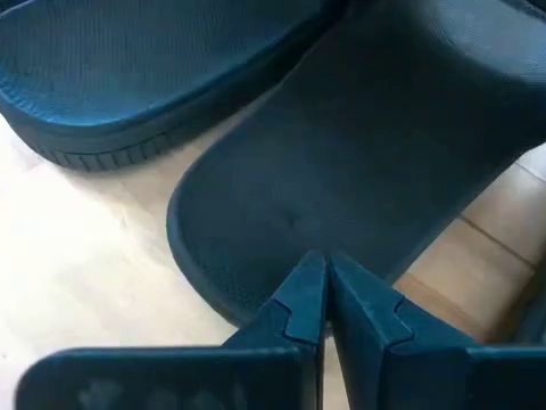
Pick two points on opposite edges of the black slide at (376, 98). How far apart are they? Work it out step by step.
Real size ≈ 9.3 cm
Edge pixels: (323, 37), (467, 203)
Apparent size = √((467 - 323)² + (203 - 37)²) = 220 px
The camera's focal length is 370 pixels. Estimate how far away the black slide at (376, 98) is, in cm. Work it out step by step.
Distance = focal length × real size / apparent size = 370 × 9.3 / 220 = 15.6 cm
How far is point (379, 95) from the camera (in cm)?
15.1
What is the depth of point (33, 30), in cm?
13.8
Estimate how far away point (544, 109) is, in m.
0.148
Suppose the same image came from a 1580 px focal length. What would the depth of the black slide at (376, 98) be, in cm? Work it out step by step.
Distance = focal length × real size / apparent size = 1580 × 9.3 / 220 = 66.8 cm
